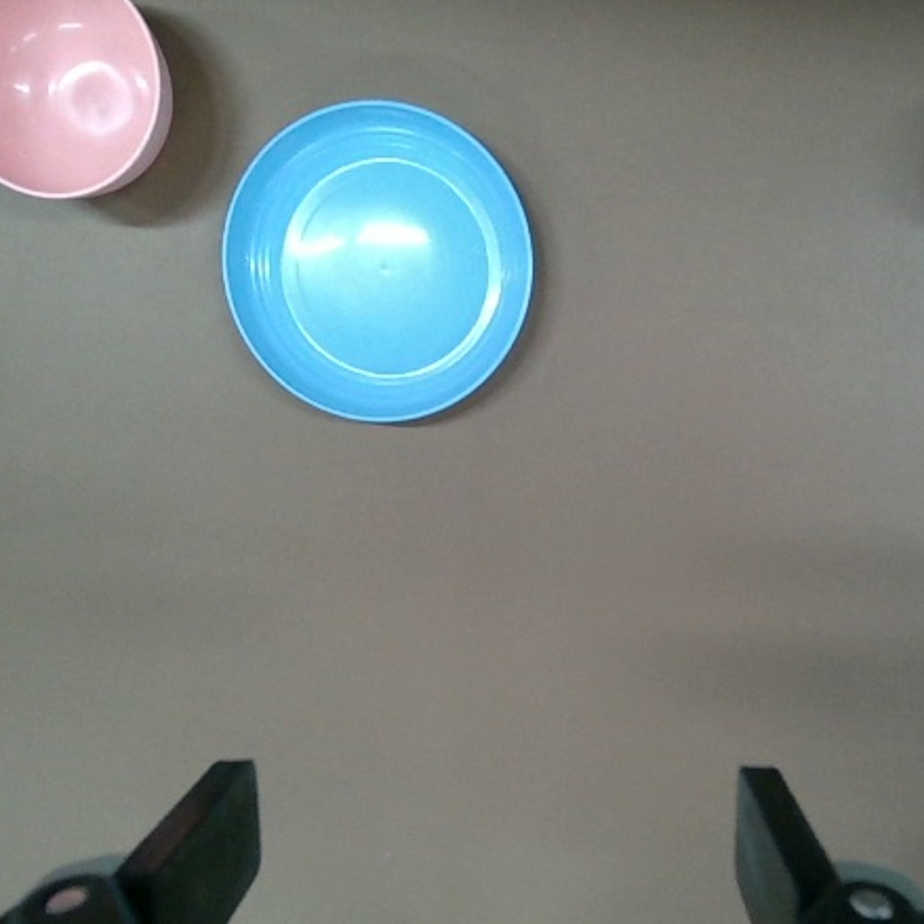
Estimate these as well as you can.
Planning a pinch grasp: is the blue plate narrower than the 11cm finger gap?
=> No.
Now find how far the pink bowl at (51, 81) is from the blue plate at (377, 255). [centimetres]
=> 22.7cm.
